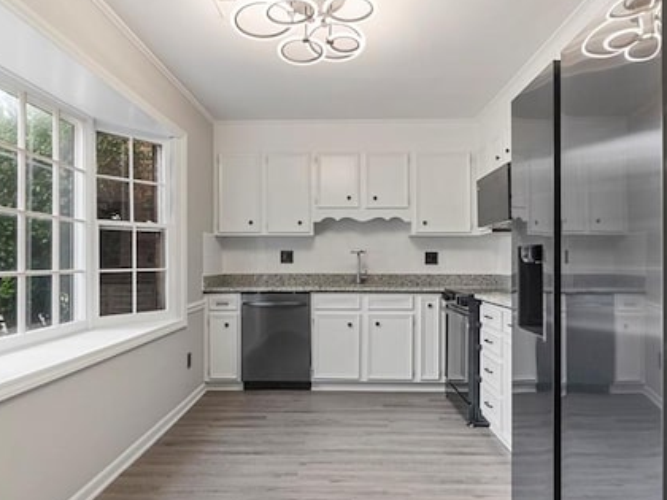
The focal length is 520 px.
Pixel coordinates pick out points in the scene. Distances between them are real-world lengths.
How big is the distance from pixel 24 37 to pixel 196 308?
99.4 inches

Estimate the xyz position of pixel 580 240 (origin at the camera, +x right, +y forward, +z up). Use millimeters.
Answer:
(680, 1441, 25)

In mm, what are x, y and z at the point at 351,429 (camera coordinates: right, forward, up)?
(126, 3516, -1234)

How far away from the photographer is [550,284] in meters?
1.66

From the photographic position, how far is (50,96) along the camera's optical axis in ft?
9.37

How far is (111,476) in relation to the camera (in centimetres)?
267

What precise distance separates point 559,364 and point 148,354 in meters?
2.54

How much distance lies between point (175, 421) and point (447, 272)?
280 cm

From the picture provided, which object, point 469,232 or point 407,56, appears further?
point 469,232

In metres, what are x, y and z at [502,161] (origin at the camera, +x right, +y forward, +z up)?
(1.26, 3.92, 0.66)

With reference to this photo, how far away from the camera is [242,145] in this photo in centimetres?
498

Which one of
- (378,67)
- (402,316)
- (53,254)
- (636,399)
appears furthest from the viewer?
(402,316)

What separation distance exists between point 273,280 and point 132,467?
8.18 feet

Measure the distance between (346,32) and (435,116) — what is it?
2096mm

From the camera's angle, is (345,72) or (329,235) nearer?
(345,72)

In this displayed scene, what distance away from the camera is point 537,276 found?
73.5 inches

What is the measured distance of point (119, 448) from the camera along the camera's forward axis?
2.80 meters

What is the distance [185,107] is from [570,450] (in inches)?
141

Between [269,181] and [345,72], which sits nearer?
[345,72]

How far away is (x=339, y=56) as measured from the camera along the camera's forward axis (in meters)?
2.67

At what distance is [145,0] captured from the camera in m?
2.61

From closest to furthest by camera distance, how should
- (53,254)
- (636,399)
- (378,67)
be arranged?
1. (636,399)
2. (53,254)
3. (378,67)

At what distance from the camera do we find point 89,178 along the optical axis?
3.28 m
